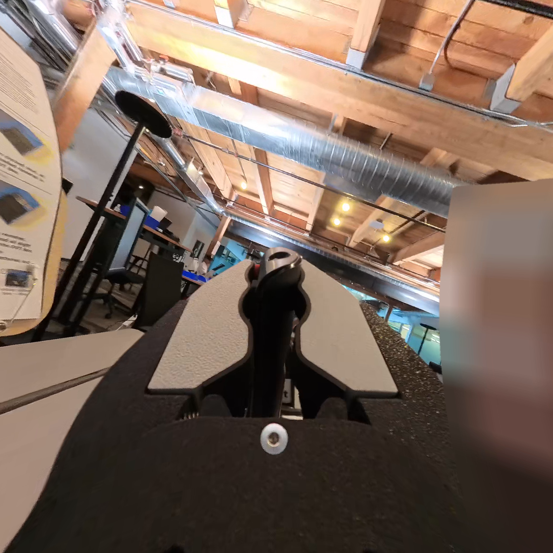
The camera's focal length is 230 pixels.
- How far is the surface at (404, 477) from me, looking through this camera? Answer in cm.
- 4.4 cm.
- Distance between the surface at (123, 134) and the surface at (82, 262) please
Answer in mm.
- 2730 mm.
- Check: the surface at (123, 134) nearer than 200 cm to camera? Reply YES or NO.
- NO.
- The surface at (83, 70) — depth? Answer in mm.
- 2233 mm.
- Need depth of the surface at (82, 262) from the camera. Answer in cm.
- 479.0 cm.
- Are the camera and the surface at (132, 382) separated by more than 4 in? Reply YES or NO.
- NO.
